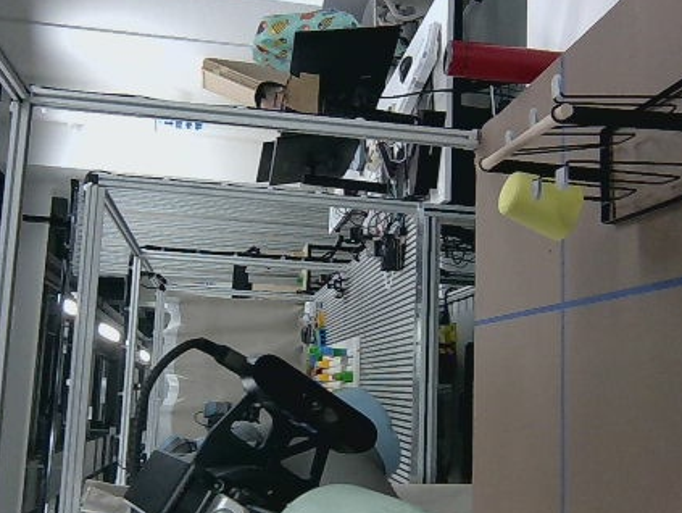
**Question:** Report the depth value at point <674, 373>.
**Answer:** 84.7 centimetres.

**Question:** Report the depth value at point <531, 205>.
**Answer:** 92.2 centimetres.

**Question:** Report the depth value at point <424, 226>.
**Answer:** 218.1 centimetres.

**Question:** Report the depth value at point <642, 244>.
**Answer:** 93.4 centimetres.

**Question:** Report the depth value at point <265, 383>.
**Answer:** 41.7 centimetres.

**Question:** Report the depth value at point <482, 376>.
**Answer:** 146.1 centimetres.

**Question:** From the camera, how far is point <582, 54>?
**Answer:** 113.8 centimetres.

